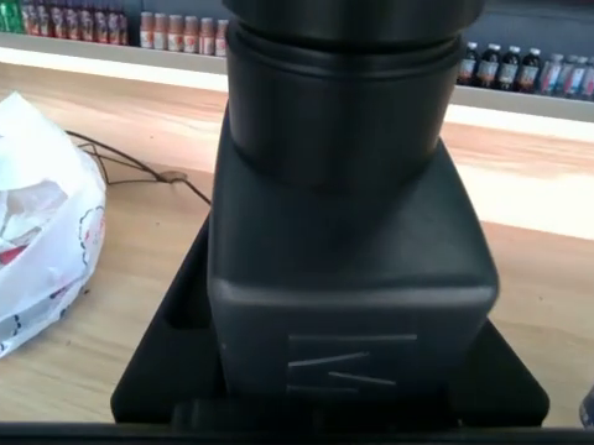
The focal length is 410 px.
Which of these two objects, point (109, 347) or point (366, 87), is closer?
point (366, 87)

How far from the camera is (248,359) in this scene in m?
0.061

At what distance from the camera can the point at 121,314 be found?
1.170 ft

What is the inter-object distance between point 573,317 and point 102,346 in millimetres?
447

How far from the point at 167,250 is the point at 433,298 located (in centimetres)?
42.8

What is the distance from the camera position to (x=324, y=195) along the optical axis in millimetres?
62

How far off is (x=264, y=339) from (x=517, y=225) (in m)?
0.572

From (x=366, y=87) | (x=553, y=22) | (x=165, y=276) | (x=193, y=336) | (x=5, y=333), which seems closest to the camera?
(x=366, y=87)

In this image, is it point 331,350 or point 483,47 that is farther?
point 483,47

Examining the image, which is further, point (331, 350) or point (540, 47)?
point (540, 47)

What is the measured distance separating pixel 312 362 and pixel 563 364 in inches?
15.58

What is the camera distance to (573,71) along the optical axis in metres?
1.625

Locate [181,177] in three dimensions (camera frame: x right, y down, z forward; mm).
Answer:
(-179, -70, 617)

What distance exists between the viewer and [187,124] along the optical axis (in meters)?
0.595

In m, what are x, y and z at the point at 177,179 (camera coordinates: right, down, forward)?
(-0.183, -0.065, 0.612)

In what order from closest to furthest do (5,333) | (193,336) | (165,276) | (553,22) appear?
(193,336) → (5,333) → (165,276) → (553,22)

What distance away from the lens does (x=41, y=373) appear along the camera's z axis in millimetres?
295

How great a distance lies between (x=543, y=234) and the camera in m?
0.535

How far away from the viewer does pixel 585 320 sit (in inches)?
16.27

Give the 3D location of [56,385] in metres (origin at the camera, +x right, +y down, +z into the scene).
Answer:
(-0.178, 0.121, 0.289)

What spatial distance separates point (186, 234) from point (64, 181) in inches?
5.72

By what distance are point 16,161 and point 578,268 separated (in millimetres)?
669

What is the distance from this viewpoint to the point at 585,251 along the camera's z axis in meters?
0.506
